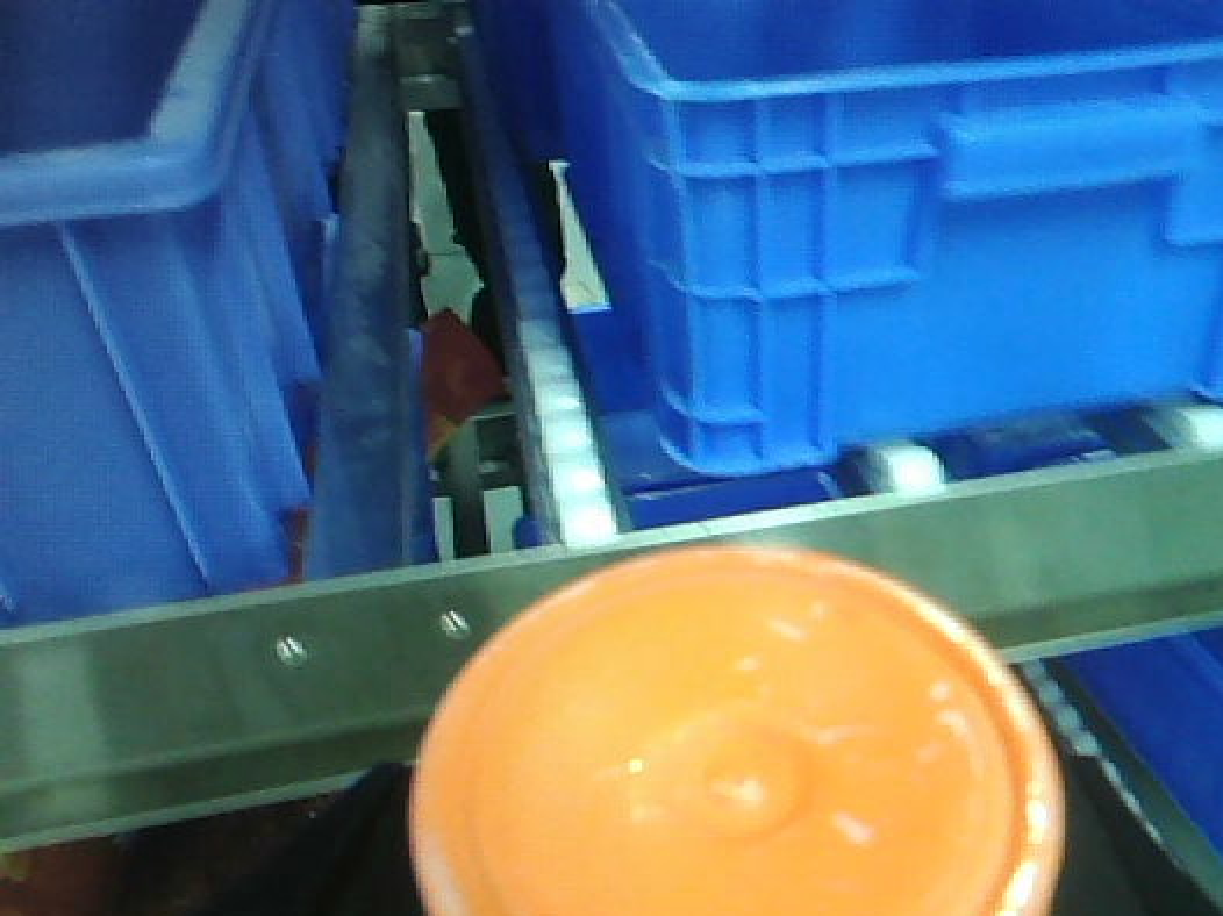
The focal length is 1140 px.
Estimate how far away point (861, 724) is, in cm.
9.0
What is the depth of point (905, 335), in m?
0.488
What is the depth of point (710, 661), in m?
0.093
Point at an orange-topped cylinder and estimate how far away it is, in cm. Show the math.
Position in the image: (733, 777)
Edge pixels: (410, 831), (1063, 831)
Size in pixels = 1063 - 410 = 653 px
True size: about 4.8 cm
Distance from the camera = focal length * true size / size in pixels = 1140 * 4.8 / 653 = 8.4 cm
